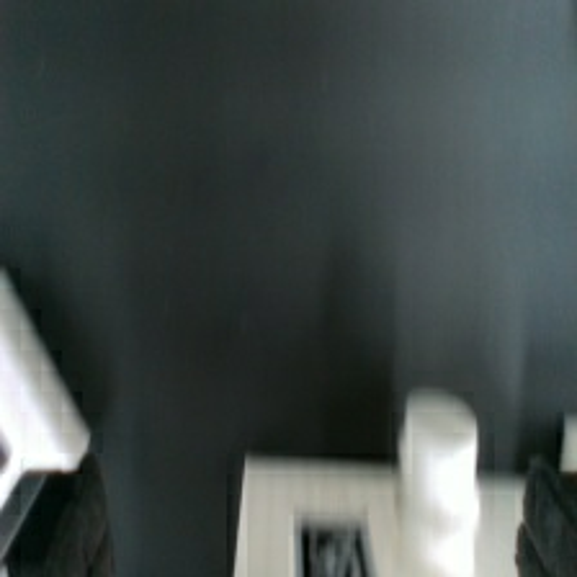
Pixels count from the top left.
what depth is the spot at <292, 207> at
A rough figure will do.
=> Roughly 6 in
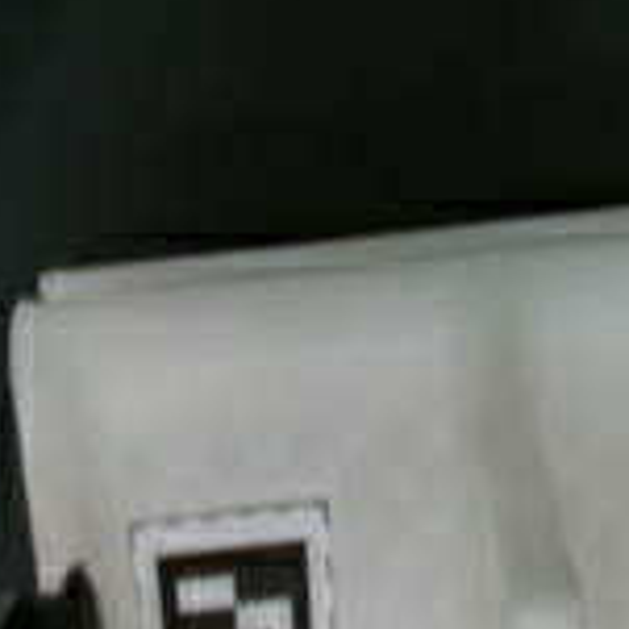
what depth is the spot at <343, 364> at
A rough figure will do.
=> Roughly 3 in
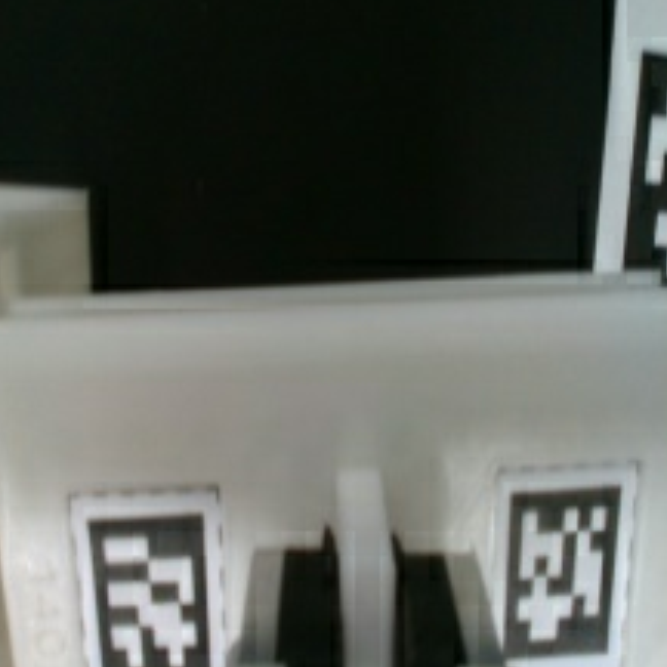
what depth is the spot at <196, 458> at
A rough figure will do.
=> Roughly 3 in
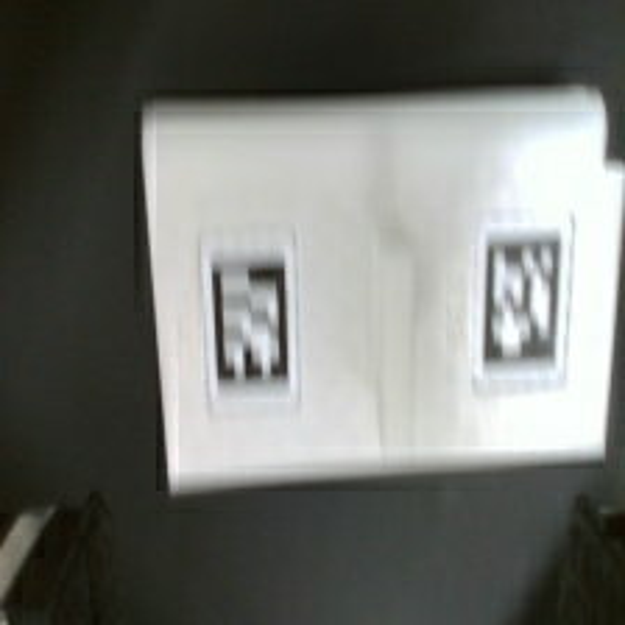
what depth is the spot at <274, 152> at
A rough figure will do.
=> Roughly 5 in
